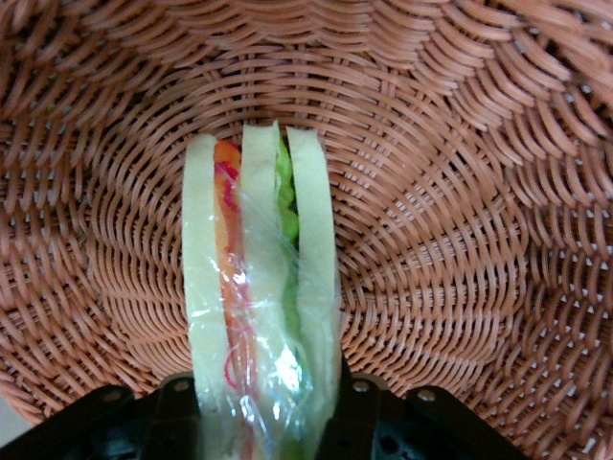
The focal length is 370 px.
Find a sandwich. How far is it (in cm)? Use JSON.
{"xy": [259, 287], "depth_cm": 11.3}
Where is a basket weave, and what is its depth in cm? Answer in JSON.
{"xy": [461, 240], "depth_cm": 16.0}
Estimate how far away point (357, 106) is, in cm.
14.2
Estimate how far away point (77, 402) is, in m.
0.106
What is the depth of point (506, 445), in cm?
9.0
